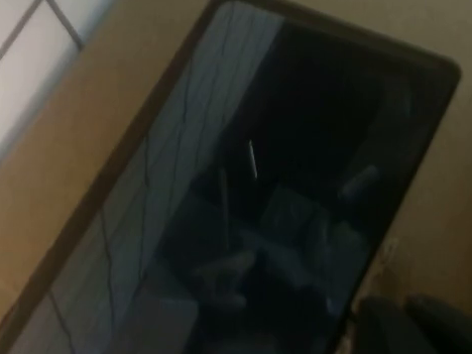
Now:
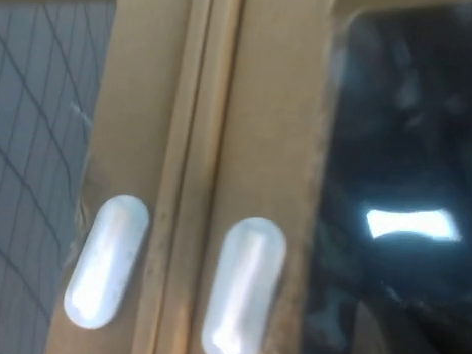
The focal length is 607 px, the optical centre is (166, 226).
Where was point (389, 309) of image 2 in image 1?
on the gripper
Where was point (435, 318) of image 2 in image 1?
on the gripper
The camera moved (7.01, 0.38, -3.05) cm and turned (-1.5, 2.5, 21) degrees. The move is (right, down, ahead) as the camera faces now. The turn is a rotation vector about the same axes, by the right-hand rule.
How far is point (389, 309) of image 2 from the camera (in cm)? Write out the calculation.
Match in image 1: it moves with the camera, so can't triangulate
Depth by eye ≈ 10.4 cm
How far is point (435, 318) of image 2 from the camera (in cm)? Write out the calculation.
Match in image 1: it moves with the camera, so can't triangulate
Depth by eye ≈ 10.0 cm
